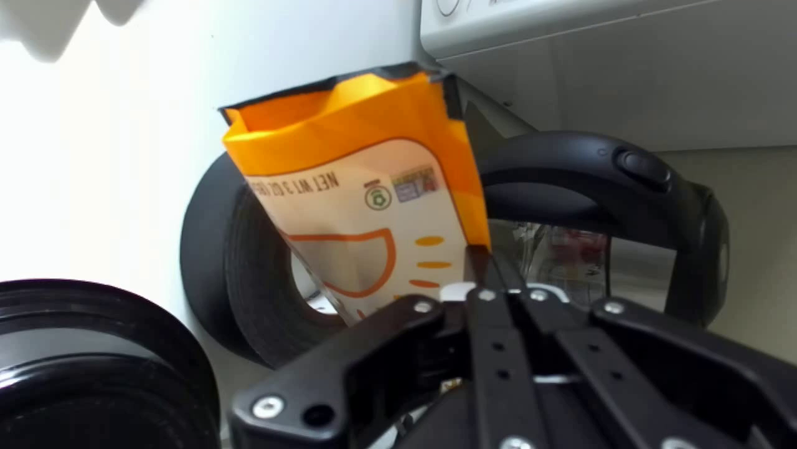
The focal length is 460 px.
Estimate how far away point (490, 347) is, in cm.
9.7
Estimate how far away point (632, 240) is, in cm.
29.9
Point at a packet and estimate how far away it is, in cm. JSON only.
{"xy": [347, 145], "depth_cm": 14.7}
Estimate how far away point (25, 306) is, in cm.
19.7
